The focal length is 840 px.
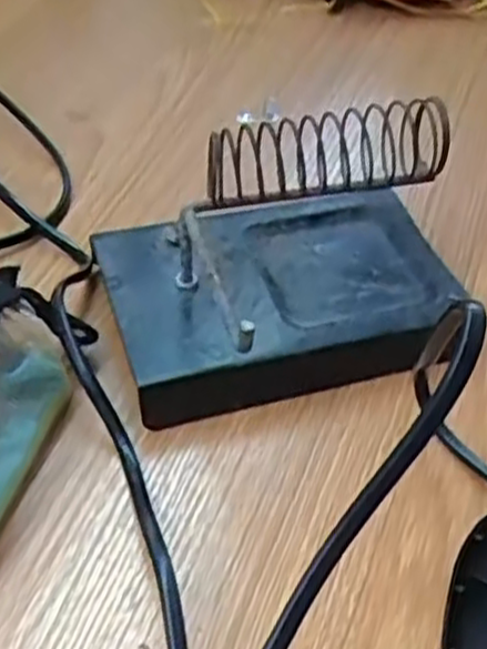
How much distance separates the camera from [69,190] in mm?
383

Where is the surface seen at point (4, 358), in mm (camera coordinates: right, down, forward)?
(-75, 11, 272)

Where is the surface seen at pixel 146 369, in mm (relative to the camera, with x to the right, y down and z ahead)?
(-32, 15, 279)

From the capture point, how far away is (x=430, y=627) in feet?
0.764

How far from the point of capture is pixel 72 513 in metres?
0.262

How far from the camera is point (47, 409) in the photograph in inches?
11.01

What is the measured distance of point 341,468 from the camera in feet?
0.905

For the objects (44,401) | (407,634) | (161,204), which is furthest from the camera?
(161,204)

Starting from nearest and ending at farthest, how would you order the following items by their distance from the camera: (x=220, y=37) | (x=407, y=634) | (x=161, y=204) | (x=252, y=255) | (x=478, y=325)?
1. (x=478, y=325)
2. (x=407, y=634)
3. (x=252, y=255)
4. (x=161, y=204)
5. (x=220, y=37)

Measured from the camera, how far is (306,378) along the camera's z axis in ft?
0.963

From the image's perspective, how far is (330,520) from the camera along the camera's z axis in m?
0.263

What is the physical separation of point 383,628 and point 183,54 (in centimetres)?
35.0

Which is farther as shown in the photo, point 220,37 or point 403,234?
point 220,37

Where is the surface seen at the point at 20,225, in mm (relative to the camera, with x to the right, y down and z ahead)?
(-91, -40, 357)

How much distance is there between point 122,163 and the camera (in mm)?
399

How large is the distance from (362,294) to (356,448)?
2.46 inches

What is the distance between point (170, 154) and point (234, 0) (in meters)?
0.164

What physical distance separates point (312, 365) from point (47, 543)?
0.342ft

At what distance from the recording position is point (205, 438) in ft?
0.939

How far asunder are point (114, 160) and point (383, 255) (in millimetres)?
143

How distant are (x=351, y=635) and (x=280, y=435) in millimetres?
75

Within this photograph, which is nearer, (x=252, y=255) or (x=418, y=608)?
(x=418, y=608)

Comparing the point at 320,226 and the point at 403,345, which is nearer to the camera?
the point at 403,345
